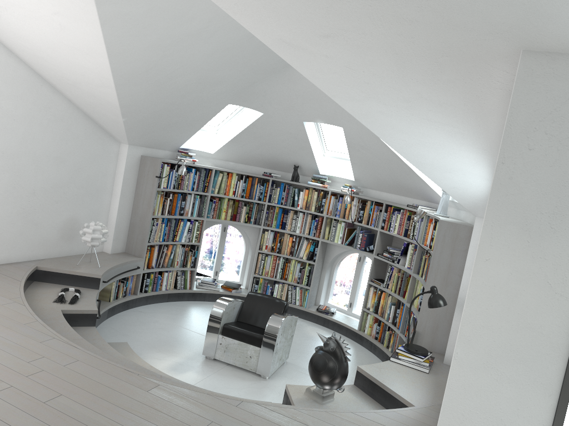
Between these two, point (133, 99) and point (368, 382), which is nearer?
point (368, 382)

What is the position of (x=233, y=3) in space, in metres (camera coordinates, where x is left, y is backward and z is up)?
(0.31, -3.00, 1.19)

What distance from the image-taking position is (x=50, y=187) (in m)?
5.64

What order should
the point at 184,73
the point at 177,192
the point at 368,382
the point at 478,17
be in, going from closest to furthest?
the point at 478,17 → the point at 368,382 → the point at 184,73 → the point at 177,192

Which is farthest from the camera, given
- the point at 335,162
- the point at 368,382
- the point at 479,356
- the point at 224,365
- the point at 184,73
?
the point at 335,162

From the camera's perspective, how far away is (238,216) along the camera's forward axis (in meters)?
7.62

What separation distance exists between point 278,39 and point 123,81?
7.28 ft

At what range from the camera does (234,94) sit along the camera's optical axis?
19.7 feet

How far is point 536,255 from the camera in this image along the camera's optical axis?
2.51 metres

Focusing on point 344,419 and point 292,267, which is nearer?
point 344,419

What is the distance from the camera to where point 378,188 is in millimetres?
7335

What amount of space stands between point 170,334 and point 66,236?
1.74 metres

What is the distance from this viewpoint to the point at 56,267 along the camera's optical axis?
18.1ft

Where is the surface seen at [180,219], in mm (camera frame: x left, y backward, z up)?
(1492, -7092, -305)

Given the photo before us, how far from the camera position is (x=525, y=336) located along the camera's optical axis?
2.52 metres

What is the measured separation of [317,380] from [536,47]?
276 cm

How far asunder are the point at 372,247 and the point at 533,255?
14.9 feet

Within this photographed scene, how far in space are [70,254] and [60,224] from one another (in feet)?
1.46

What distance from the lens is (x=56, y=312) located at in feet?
15.4

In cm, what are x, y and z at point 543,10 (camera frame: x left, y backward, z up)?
(-120, -228, 87)

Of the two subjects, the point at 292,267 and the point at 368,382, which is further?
the point at 292,267

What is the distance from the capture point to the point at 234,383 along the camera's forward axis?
200 inches

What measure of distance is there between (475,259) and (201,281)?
5.65 m
